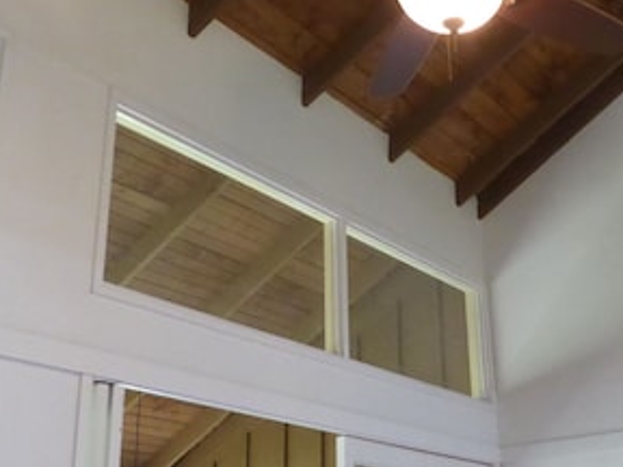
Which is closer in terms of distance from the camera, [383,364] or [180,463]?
[383,364]

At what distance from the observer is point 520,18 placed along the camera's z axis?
10.5 ft

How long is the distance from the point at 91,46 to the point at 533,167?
324 cm

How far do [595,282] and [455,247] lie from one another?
0.88 m

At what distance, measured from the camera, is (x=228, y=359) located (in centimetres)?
449

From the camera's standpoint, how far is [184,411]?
7.80m

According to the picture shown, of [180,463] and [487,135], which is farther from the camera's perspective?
[180,463]

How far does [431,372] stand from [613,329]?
109 centimetres

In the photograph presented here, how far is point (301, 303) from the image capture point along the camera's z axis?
5099mm

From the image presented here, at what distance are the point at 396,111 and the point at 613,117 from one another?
1.44 meters

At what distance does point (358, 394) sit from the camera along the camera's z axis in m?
5.16

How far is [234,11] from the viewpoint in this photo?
16.1ft

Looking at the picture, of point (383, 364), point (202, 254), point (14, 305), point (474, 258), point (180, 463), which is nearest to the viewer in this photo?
point (14, 305)

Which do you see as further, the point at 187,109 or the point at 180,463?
the point at 180,463

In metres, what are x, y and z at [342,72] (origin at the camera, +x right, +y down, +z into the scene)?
(0.16, -0.84, 5.31)

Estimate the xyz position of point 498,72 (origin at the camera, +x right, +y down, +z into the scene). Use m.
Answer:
(1.09, -0.94, 5.88)

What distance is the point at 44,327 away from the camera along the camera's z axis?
374 cm

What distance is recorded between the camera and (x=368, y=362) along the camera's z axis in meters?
5.36

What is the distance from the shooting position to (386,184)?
19.2ft

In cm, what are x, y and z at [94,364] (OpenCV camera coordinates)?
(-78, 47, 389)

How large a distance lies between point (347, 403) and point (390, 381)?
42 centimetres

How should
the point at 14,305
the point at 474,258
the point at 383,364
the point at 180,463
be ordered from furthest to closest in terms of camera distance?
1. the point at 180,463
2. the point at 474,258
3. the point at 383,364
4. the point at 14,305

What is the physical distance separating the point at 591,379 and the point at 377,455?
149 cm
